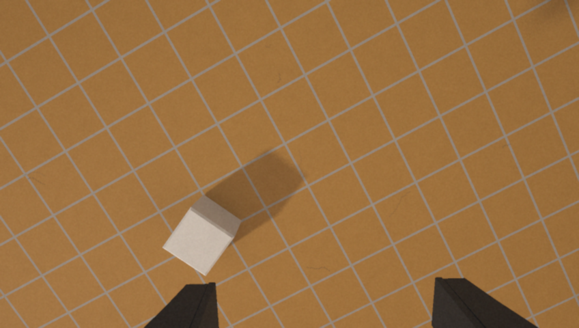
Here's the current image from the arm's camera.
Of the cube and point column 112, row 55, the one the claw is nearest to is the cube.
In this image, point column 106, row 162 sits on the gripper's left.
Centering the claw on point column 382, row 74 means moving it 43 mm right and 71 mm up.
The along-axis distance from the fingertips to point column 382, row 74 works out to 107 mm.
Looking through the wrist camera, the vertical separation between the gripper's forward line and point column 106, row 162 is 20 mm up.
